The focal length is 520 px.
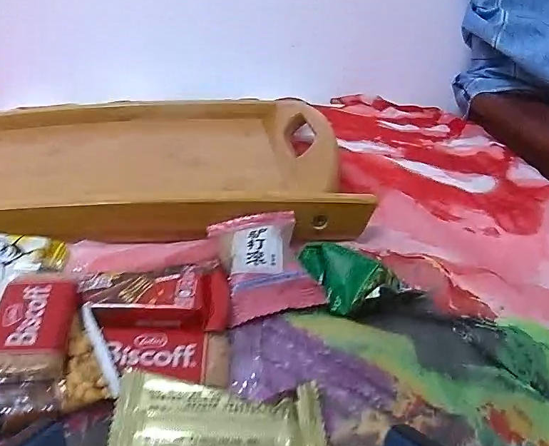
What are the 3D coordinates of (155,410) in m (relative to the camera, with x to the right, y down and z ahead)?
(-0.042, 0.066, 0.177)

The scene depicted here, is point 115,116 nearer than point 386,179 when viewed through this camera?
No

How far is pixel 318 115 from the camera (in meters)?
0.403

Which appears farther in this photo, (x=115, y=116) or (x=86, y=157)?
(x=115, y=116)

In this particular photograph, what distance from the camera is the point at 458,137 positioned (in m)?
0.604

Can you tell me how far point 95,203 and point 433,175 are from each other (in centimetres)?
27.8

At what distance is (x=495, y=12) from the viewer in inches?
25.16

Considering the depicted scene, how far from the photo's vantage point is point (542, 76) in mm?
638

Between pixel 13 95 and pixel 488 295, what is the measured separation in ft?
2.353

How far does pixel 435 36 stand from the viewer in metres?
0.736

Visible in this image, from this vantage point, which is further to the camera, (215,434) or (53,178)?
(53,178)

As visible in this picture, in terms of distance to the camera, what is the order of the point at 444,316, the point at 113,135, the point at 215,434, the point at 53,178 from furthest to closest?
the point at 113,135, the point at 53,178, the point at 444,316, the point at 215,434

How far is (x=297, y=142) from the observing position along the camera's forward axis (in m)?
0.426

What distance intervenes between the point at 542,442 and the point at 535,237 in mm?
193

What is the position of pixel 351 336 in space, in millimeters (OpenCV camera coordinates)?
(33, 48, 225)

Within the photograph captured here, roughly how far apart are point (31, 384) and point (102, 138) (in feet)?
1.012

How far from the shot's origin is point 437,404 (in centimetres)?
19.9

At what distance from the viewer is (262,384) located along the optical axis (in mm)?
202

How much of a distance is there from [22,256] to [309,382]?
156mm

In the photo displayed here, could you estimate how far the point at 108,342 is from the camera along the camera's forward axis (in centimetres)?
20.9

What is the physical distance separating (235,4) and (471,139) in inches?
14.31

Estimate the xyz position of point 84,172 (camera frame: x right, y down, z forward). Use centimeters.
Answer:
(-13.5, -3.9, 36.6)

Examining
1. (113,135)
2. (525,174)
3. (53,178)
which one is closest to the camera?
(53,178)
